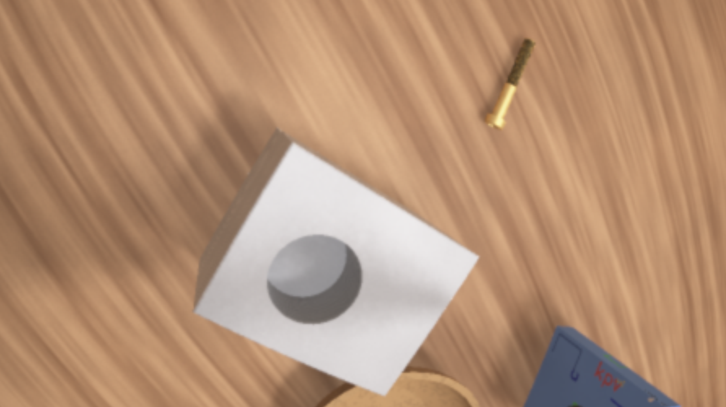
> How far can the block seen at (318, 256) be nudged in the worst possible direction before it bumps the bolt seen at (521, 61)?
Roughly 4.3 cm.
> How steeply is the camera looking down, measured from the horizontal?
Roughly 70°.
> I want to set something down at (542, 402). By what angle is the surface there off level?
Roughly 90°.
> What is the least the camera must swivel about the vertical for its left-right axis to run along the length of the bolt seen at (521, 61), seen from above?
Roughly 65°.
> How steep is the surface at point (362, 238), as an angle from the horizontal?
Roughly 0°.
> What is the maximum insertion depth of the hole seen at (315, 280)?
Roughly 2.0 cm.
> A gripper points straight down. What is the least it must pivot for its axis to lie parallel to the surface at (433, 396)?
Roughly 55°.
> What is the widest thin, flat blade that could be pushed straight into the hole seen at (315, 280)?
Roughly 2.7 cm.
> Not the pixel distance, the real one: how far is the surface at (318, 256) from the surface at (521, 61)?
Roughly 10.4 cm.
